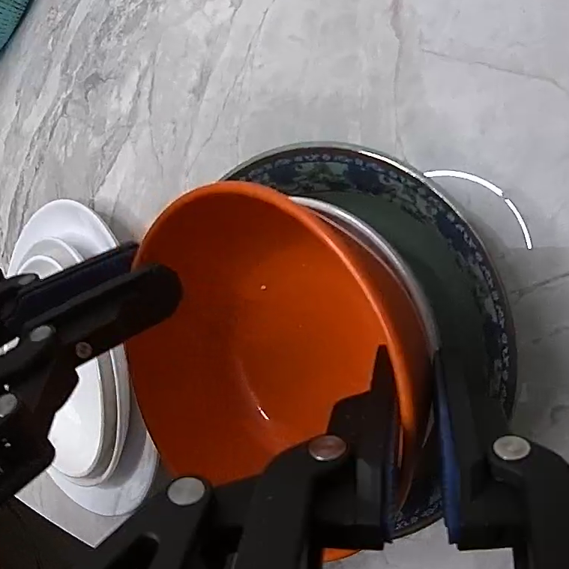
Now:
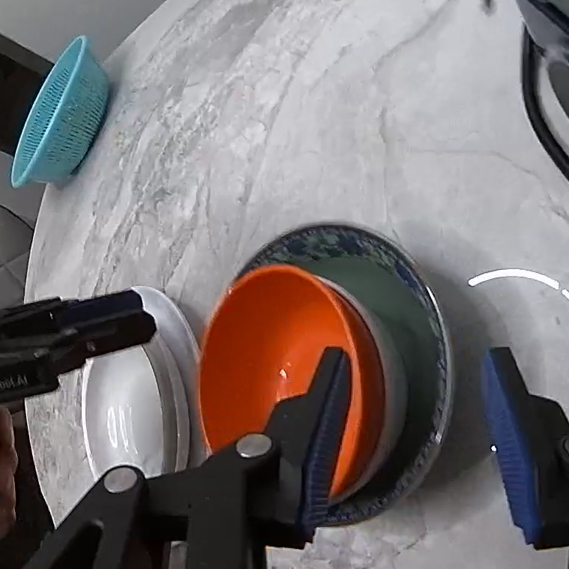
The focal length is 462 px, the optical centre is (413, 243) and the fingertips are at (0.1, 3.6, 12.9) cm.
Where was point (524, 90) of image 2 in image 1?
out of view
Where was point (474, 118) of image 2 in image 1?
[522, 28]
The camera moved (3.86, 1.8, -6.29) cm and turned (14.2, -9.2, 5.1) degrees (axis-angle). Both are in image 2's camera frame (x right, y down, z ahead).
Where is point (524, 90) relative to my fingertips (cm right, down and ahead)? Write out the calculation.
Match in image 1: out of view, so can't triangulate
Depth by eye ≈ 24.4 cm
Right of the camera ≈ 6.2 cm
Down from the camera ≈ -8.6 cm
Offset = (right, down, depth) − fingertips = (6.2, -8.6, 24.4) − (0.1, 3.6, 12.9) = (6.1, -12.2, 11.5) cm
If I closed now, would that point be between the fingertips? no
